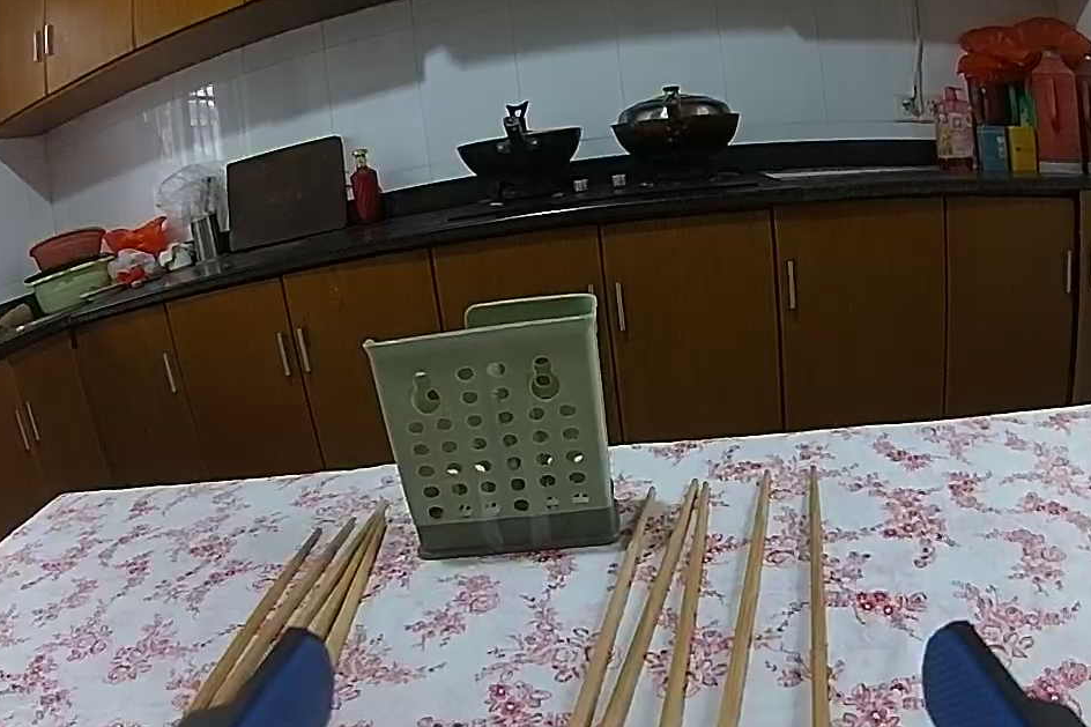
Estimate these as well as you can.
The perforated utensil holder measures 128 millimeters across.
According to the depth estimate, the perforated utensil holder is 405 millimeters from the camera.
